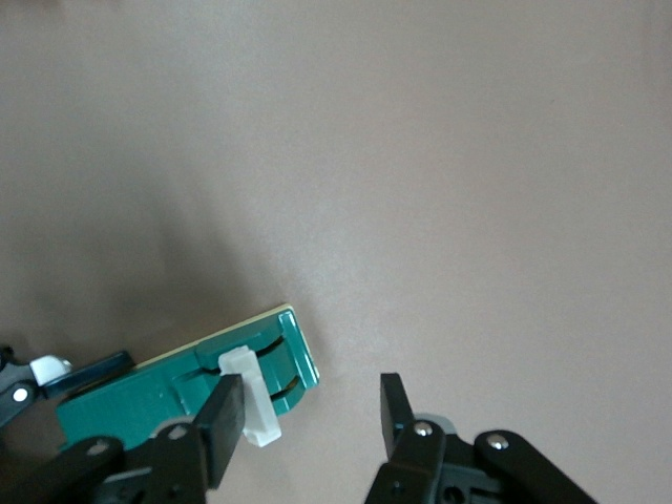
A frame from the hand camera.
### What is the depth value of the point at 279,114 (inches)? A rough figure will do.
The image puts the point at 279,114 at a depth of 10 inches.

### Quick one: depth of the point at 596,387 (inches)? A rough figure will do.
In this image, the depth of the point at 596,387 is roughly 11 inches.

### Is the point at 43,474 at a shallower depth than the point at 303,268? Return a boolean.
true

### Roughly how far is the point at 596,387 from the point at 279,114 in the actual scene (inches)? A rough figure will do.
Going straight from the point at 596,387 to the point at 279,114 covers 11 inches.

### Tell me the distance from the viewpoint to the point at 342,49. Answer in inches. A rough figure will do.
The point at 342,49 is at a depth of 10 inches.

### Depth estimate for the point at 458,61, please. Answer in inches. A rough figure will do.
From the lens, the point at 458,61 is about 11 inches away.

